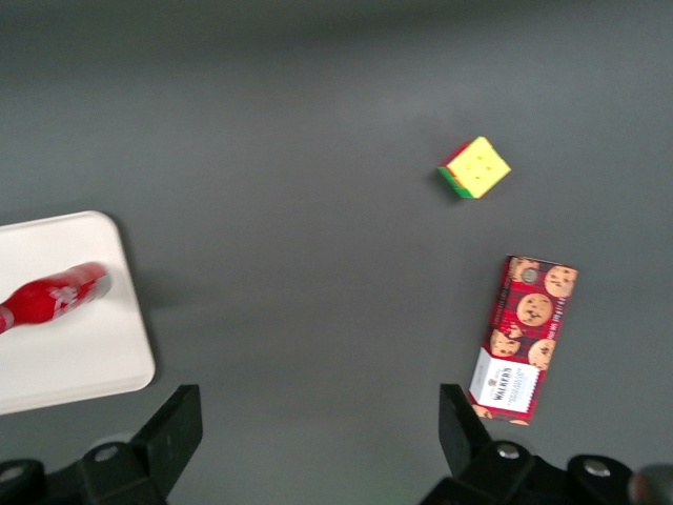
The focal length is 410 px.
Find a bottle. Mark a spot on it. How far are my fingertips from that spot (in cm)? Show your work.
Where the fingertips would meet: at (316, 392), depth ~ 15.5 cm
Bottle: at (45, 299), depth ~ 45.0 cm
Forward = object depth - fingertip depth = 45.0 - 15.5 = 29.5 cm
Right of the fingertips ~ -32.2 cm
Down from the fingertips ~ -0.1 cm
Distance = sqrt(forward**2 + right**2 + down**2) = sqrt(29.5**2 + (-32.2)**2 + (-0.1)**2) = 43.7 cm
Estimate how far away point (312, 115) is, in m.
0.546
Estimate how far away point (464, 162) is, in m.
0.510
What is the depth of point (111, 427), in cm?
61.9
